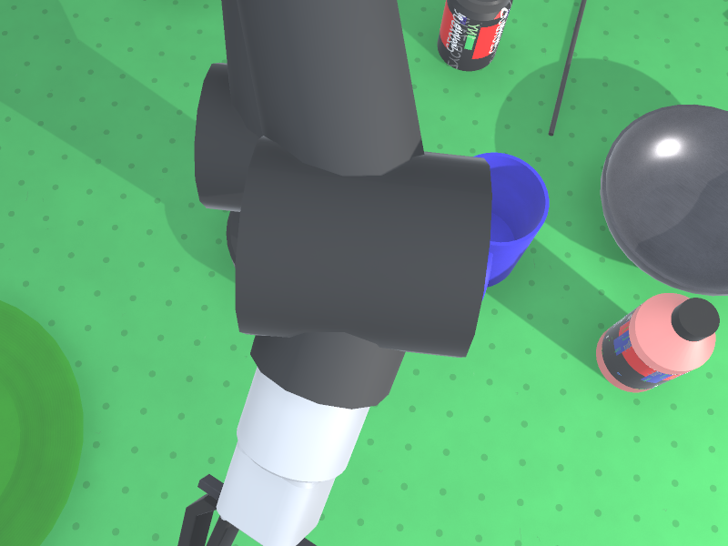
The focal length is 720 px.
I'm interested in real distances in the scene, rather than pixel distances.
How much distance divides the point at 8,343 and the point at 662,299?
0.54 m

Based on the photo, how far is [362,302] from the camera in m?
0.32

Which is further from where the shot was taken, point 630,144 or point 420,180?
point 630,144

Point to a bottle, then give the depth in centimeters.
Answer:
(658,341), 54.5 centimeters

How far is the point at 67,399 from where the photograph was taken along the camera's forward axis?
59.9cm

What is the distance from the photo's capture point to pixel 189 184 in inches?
27.06

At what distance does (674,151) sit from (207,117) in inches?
18.56

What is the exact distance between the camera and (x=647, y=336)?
0.55 metres

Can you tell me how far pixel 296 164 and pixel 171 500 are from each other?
1.242 feet

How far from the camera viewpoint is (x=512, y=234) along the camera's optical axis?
677 millimetres

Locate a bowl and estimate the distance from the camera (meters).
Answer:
[672,197], 0.697 meters

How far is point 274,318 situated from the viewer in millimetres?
328

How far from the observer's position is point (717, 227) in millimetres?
687

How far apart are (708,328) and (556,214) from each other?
0.674 feet

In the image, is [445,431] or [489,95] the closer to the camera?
[445,431]

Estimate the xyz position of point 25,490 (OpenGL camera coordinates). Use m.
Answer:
(-0.273, -0.175, -0.580)

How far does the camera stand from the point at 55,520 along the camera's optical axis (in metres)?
0.56

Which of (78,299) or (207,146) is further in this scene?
(78,299)

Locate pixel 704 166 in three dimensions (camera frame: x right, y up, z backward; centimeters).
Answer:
(33.1, 10.3, -70.1)
